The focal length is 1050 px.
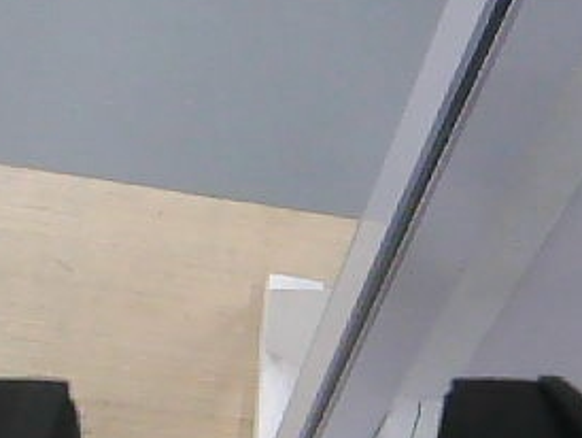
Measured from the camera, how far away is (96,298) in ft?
4.394

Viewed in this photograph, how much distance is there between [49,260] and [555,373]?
3.006 ft

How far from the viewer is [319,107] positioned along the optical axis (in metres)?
1.726

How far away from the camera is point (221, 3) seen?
1.786m

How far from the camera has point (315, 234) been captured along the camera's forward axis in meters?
1.455

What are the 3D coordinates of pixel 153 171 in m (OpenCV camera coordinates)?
(-0.202, -0.070, 1.547)

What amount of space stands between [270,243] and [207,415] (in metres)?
0.279

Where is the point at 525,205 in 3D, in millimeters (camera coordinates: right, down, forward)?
(102, -6, 467)

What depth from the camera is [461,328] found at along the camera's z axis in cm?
54.2

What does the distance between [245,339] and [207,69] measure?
0.564 meters

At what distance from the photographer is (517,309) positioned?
0.533 meters

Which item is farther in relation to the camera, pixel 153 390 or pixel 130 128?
pixel 130 128

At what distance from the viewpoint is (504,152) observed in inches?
17.15

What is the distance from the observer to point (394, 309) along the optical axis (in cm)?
52.2

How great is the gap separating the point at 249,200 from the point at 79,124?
288mm

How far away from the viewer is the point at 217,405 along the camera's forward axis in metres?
1.264

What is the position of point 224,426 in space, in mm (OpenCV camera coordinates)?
(-79, 242, 1246)

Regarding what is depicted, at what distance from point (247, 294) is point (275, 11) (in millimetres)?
624

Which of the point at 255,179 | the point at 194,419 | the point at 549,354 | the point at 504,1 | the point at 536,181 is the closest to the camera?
the point at 504,1

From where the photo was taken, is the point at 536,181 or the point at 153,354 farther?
the point at 153,354

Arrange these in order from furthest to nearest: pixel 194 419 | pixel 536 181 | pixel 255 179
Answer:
pixel 255 179 > pixel 194 419 > pixel 536 181

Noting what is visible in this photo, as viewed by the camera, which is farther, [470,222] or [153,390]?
[153,390]

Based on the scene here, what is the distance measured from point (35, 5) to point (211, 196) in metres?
0.459
